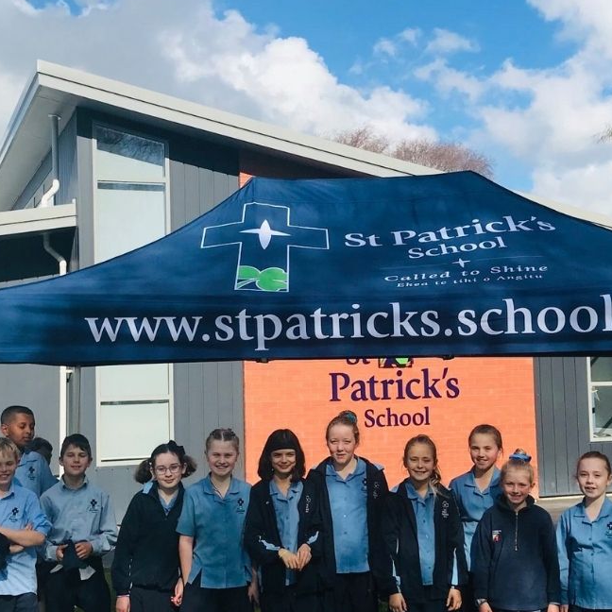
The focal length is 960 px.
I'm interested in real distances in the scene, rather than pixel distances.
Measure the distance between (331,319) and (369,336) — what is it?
0.75ft

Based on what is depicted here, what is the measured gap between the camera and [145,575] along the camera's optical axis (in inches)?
206

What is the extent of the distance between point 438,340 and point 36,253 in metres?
9.23

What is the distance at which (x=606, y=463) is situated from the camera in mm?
5140

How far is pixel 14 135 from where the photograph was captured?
14503 millimetres

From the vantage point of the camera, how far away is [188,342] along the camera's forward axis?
17.5ft

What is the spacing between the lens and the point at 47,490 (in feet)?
19.2

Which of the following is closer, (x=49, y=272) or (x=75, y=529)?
(x=75, y=529)

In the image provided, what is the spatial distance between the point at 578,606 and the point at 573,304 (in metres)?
1.62

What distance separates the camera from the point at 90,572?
18.7 feet

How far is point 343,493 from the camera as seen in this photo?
529cm

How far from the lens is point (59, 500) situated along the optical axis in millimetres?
5691

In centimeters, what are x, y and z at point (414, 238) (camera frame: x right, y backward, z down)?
(67, -597, -42)

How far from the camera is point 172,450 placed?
544cm

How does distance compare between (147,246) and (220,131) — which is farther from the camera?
(220,131)

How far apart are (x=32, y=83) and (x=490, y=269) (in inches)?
344

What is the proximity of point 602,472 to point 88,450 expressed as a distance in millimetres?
2962

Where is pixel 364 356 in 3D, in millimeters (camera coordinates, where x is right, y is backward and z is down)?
(319, -5270, 277)

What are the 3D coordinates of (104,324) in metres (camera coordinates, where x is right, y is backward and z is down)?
(-1.10, -5.30, 0.10)

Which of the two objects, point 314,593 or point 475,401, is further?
point 475,401

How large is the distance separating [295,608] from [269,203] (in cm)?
258
